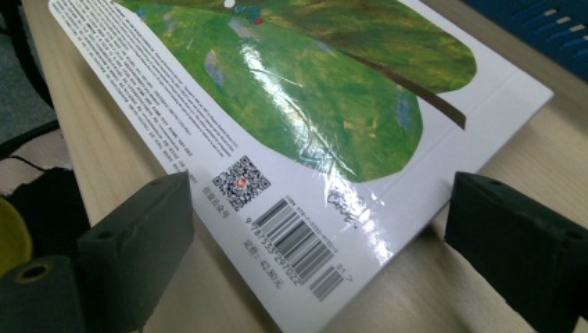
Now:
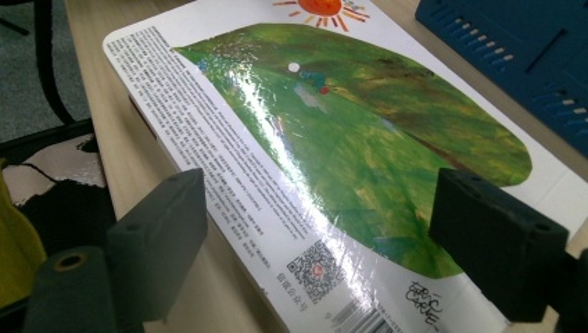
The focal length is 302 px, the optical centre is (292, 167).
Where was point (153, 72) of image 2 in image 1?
[95, 24]
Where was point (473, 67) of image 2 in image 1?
out of view
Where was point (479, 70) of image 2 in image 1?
out of view
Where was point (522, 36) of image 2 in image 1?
out of view
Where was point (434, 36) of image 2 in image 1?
out of view
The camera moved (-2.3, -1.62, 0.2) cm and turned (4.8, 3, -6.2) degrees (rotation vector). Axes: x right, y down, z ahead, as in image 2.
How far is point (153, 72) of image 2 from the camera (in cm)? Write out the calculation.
Match in image 1: (95, 24)
Lens distortion: small
Without the rotation = (95, 24) rotated by (-4.8, -3, 6.2) degrees = (95, 29)
Shift in x = 95 - 153 = -58 px
Pixels from centre = 95 - 292 = -197 px
Depth = (focal length · move right - pixels from centre · move ahead) / shift = (302 · (-2.3) - (-197) · 0.2) / (-58) = (-694.6 - (-39.4)) / (-58) = -655.2 / (-58) = 11.3 cm
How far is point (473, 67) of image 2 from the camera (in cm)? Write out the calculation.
Match in image 1: out of view, so can't triangulate
Depth by eye ≈ 17.7 cm
